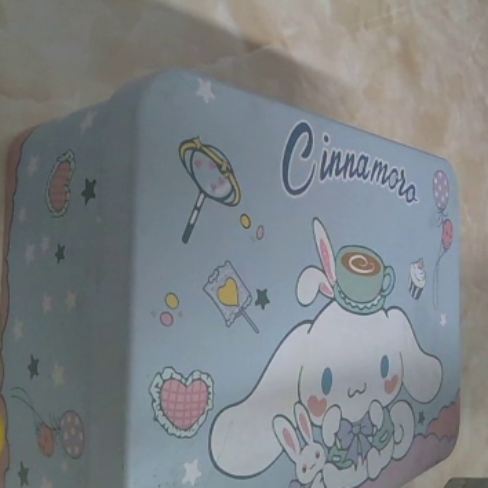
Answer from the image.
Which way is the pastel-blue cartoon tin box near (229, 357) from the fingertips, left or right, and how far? Looks like 1.0 cm left.
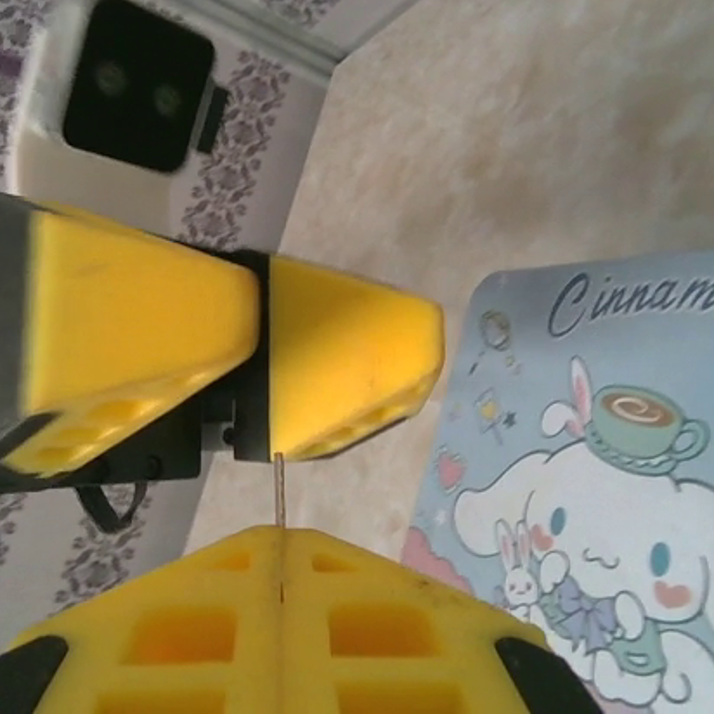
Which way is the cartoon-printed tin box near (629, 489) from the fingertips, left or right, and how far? Looks like 9.3 cm right.
